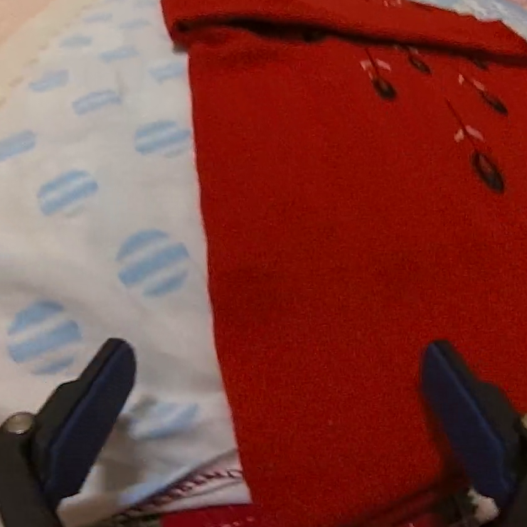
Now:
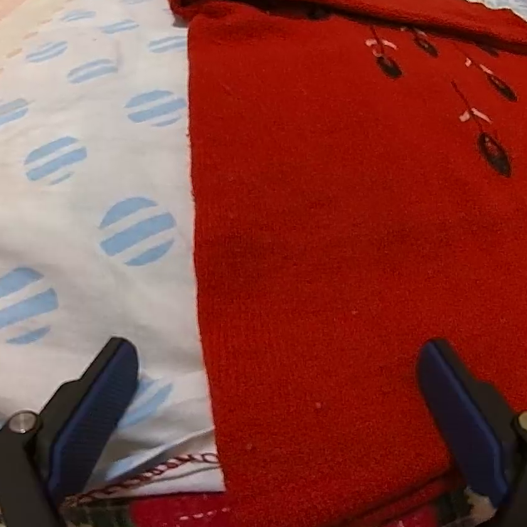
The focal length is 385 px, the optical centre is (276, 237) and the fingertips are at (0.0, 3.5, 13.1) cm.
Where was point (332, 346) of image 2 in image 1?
[341, 367]
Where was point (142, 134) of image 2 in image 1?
[150, 166]
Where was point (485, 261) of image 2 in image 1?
[481, 280]
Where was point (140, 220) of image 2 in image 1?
[155, 252]
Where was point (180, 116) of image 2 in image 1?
[187, 147]
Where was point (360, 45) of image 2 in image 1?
[355, 67]
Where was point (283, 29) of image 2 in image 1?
[281, 55]
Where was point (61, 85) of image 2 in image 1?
[67, 116]
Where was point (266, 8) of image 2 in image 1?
[263, 33]
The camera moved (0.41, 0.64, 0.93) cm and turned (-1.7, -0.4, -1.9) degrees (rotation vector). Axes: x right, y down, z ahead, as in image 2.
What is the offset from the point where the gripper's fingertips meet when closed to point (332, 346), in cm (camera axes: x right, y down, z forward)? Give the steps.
Match in image 1: (341, 367)
Lens distortion: too large to triangulate
Depth by eye ~ 11.5 cm
Right of the camera = (x - centre x) * depth / focal length = (332 - 276) * 11.5 / 385 = 1.7 cm
Down from the camera = (y - centre y) * depth / focal length = (346 - 237) * 11.5 / 385 = 3.3 cm
Offset = (right, down, depth) - fingertips = (1.7, 3.3, 11.5) - (0.0, 3.5, 13.1) = (1.7, -0.2, -1.6) cm
Would closing now pinch that exact spot? yes
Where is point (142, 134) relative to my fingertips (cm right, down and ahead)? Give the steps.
Match in image 1: (150, 166)
Lens distortion: too large to triangulate
Depth by eye ~ 16.5 cm
Right of the camera ~ -6.2 cm
Down from the camera ~ -4.8 cm
Offset = (right, down, depth) - fingertips = (-6.2, -4.8, 16.5) - (0.0, 3.5, 13.1) = (-6.2, -8.3, 3.4) cm
Would closing now pinch that exact spot? no
